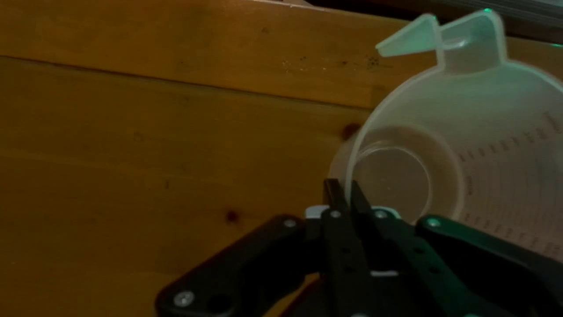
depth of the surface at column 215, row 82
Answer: 10.9 inches
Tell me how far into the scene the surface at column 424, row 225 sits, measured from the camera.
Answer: 4.7 inches
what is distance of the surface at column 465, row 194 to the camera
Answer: 9.2 inches
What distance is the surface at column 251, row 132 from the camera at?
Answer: 10.9 inches
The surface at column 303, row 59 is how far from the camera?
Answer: 11.1 inches
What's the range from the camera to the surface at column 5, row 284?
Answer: 10.4 inches
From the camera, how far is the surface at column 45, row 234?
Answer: 10.5 inches
